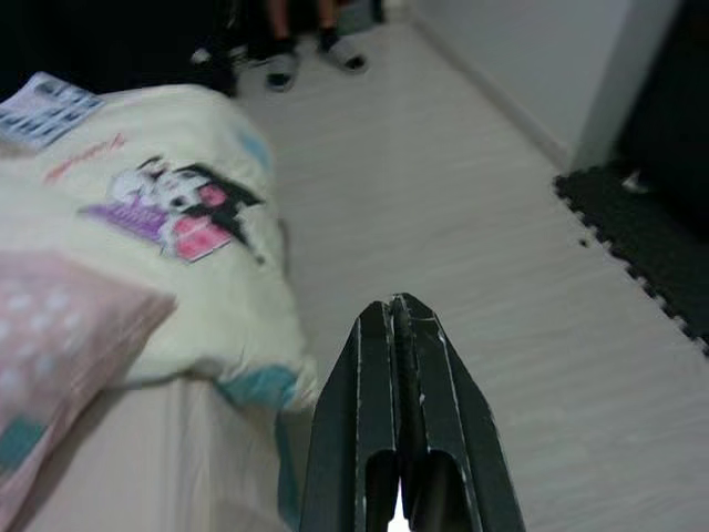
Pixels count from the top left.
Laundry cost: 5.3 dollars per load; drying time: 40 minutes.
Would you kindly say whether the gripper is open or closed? The gripper appears to be closed, with its fingertips together.
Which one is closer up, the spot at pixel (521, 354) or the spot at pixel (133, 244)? The spot at pixel (133, 244)
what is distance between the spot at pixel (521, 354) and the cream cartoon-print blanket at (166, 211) 28.7 in
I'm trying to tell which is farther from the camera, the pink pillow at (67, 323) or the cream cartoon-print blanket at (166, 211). The cream cartoon-print blanket
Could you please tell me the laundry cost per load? 5.3 dollars per load.
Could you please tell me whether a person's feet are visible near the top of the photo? Yes, they are.
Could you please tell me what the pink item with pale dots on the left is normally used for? It looks like a pillow, which is normally used for resting one's head.
